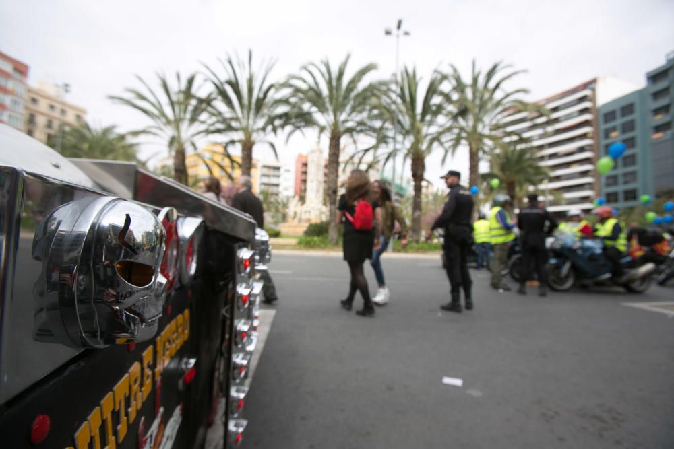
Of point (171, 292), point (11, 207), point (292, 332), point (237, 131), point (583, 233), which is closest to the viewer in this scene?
point (11, 207)

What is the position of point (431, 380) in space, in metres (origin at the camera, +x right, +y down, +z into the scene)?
(0.68, 1.11, 2.70)

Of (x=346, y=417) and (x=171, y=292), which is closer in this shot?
(x=171, y=292)

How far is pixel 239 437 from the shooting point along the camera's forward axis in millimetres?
1485

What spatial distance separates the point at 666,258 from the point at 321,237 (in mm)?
13787

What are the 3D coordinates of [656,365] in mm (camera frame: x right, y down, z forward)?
(2608, 1157, 3092)

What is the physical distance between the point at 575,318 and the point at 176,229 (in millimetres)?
5091

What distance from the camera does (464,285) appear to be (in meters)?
4.90

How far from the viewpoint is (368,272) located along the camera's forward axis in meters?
8.36

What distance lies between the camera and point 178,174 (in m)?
18.0

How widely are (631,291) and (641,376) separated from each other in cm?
508

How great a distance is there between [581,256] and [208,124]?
50.2 feet

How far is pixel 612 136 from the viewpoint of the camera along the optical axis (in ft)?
226

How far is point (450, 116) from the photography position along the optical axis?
55.4 feet

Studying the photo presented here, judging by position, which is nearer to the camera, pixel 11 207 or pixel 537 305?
pixel 11 207

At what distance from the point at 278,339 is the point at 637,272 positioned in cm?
660

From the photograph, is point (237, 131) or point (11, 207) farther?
point (237, 131)

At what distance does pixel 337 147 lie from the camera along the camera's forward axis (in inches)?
687

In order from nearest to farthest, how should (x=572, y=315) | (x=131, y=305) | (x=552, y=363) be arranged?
(x=131, y=305), (x=552, y=363), (x=572, y=315)

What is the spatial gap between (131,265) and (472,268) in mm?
10780

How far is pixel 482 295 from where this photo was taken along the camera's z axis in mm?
6137

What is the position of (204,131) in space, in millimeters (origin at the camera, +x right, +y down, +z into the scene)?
(-5983, -4202, 17094)

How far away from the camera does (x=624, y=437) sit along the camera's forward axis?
6.69ft
